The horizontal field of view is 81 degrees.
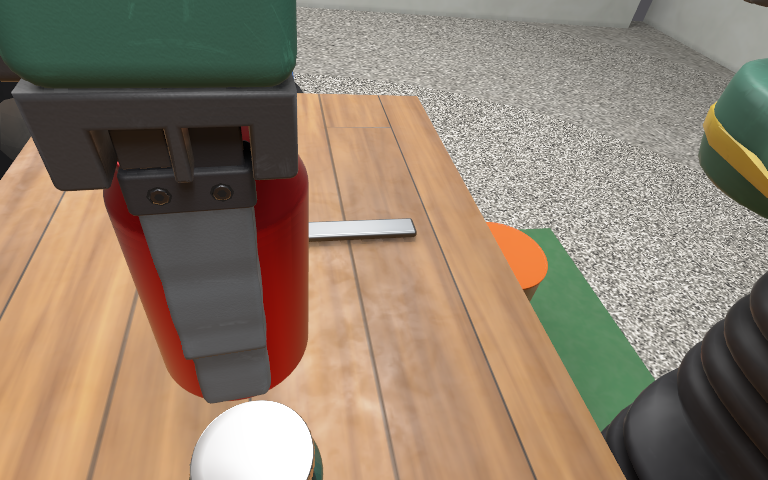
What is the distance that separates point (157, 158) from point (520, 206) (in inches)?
88.53

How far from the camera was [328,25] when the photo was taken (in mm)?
3855

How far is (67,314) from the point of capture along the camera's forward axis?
499 millimetres

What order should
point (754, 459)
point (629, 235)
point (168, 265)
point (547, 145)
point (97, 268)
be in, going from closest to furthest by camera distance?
point (168, 265) < point (754, 459) < point (97, 268) < point (629, 235) < point (547, 145)

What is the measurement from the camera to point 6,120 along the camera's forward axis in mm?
1597

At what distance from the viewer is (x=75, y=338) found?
0.479 meters

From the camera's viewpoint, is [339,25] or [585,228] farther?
[339,25]

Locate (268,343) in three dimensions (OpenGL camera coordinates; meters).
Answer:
(-0.045, -0.040, -0.177)

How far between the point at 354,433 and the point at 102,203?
48.1 centimetres

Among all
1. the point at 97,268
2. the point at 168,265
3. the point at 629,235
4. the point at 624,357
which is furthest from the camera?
the point at 629,235

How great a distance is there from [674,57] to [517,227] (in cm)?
352.8

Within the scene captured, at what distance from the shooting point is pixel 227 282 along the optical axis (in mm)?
124

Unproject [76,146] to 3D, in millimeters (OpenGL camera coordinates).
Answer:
(-56, 17, -82)

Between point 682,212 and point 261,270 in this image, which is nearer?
point 261,270

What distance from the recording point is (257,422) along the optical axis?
1.000ft

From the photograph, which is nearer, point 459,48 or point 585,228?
point 585,228

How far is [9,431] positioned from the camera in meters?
0.404

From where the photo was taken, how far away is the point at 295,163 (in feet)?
0.316

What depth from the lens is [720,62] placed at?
170.42 inches

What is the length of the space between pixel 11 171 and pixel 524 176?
7.233ft

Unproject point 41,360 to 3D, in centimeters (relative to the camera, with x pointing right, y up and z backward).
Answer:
(-34.5, -12.1, -45.6)

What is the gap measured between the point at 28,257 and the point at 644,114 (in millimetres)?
3644

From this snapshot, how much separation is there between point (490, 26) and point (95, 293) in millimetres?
4603
